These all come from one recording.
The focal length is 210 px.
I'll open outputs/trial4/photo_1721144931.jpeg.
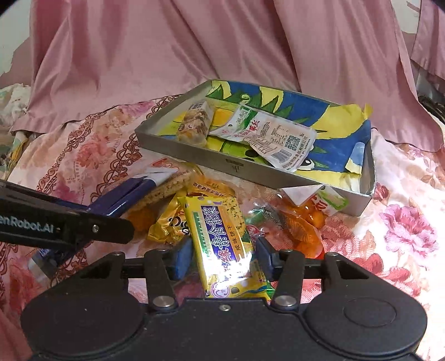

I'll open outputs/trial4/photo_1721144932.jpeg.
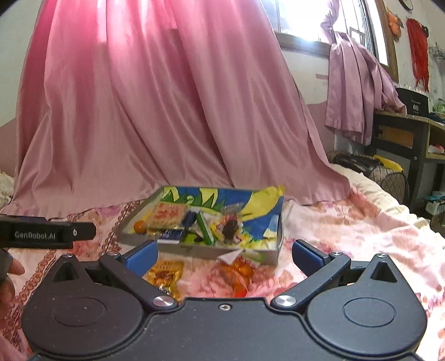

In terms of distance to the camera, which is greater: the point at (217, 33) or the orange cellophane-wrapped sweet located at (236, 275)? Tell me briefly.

Farther: the point at (217, 33)

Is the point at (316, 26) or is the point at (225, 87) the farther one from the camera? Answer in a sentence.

The point at (316, 26) sits farther back.

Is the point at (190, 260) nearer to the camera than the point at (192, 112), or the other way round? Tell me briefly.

The point at (190, 260).

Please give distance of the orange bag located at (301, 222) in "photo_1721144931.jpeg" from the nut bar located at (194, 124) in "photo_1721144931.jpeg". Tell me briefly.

About 206 mm, straight-line.

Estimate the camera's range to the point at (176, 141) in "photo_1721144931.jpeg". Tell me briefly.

273 mm or so.

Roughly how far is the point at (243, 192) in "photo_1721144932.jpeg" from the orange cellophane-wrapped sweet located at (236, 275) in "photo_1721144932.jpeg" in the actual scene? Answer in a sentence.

I get 301 mm.

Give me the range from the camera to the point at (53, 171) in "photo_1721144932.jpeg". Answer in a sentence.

I'd say 514 mm.

